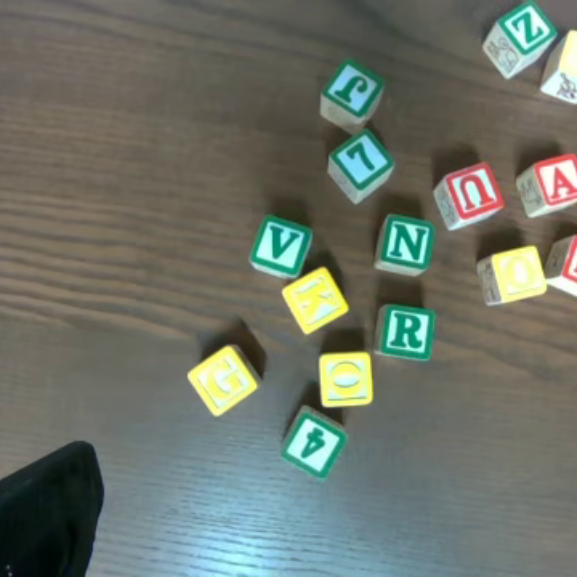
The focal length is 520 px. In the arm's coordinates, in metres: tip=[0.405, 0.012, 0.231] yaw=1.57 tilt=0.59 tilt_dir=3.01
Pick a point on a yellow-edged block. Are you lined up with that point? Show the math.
Yellow-edged block: pixel (221, 377)
Where the gripper would land: (310, 390)
Error right in the image ≈ -0.051 m
Error up in the image ≈ 0.009 m
Image right, in the arm's axes = (cos(yaw), sin(yaw)) = (cos(1.57), sin(1.57)) = (0.001, 1.000)
Image up, in the arm's axes = (-sin(yaw), cos(yaw)) = (-1.000, 0.001)
Move = error right × image right + error up × image up = -0.051 × (0.001, 1.000) + 0.009 × (-1.000, 0.001) = (-0.009, -0.051) m
New position = tip + move = (0.405, 0.012) + (-0.009, -0.051) = (0.396, -0.039) m
Length of the move = √((-0.009)² + (-0.051)²) = 0.052 m
Lined up (within 0.02 m)? 0.052 ≥ 0.02, so no
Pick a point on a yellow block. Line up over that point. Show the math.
Yellow block: pixel (314, 298)
Where the gripper would land: (310, 390)
Error right in the image ≈ 0.001 m
Error up in the image ≈ 0.055 m
Image right, in the arm's axes = (cos(yaw), sin(yaw)) = (cos(1.57), sin(1.57)) = (0.001, 1.000)
Image up, in the arm's axes = (-sin(yaw), cos(yaw)) = (-1.000, 0.001)
Move = error right × image right + error up × image up = 0.001 × (0.001, 1.000) + 0.055 × (-1.000, 0.001) = (-0.055, 0.001) m
New position = tip + move = (0.405, 0.012) + (-0.055, 0.001) = (0.350, 0.013) m
Length of the move = √((-0.055)² + 0.001²) = 0.055 m
Lined up to begin with (within 0.02 m)? 0.055 ≥ 0.02, so no
